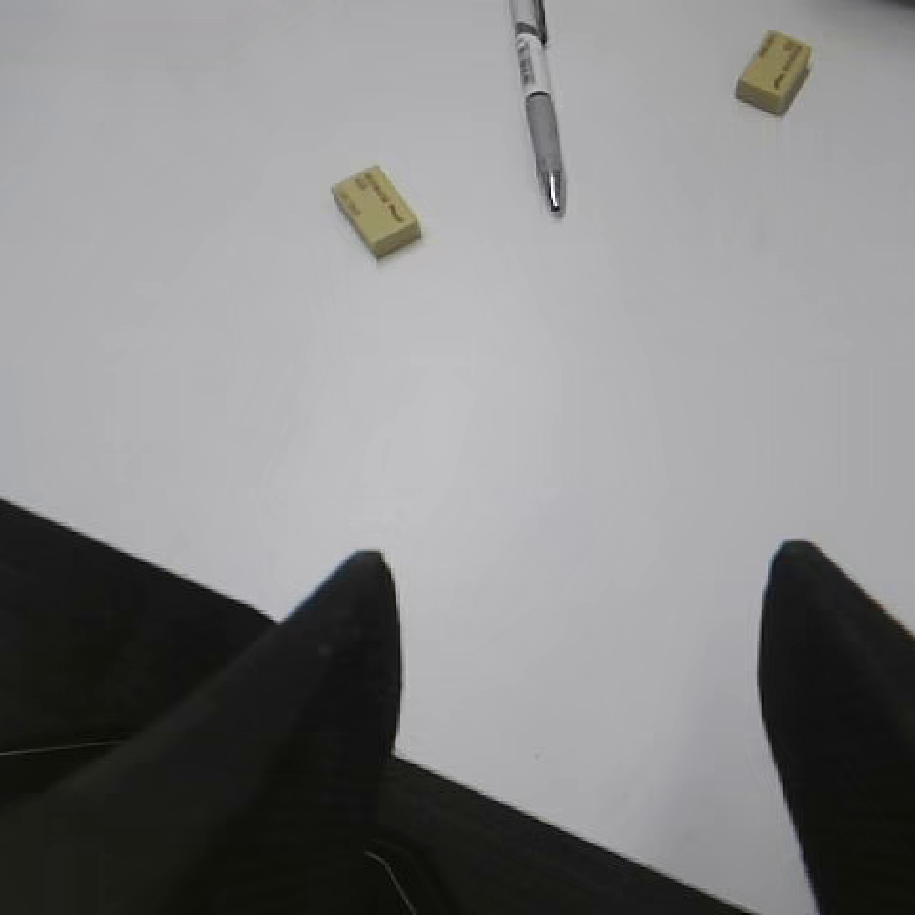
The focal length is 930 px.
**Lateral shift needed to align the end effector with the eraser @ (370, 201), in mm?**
Left: 79 millimetres

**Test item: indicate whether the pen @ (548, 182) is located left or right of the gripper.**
Left

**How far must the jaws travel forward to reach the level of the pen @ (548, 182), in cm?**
28.4 centimetres

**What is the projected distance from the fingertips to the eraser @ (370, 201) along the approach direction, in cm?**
26.8 centimetres

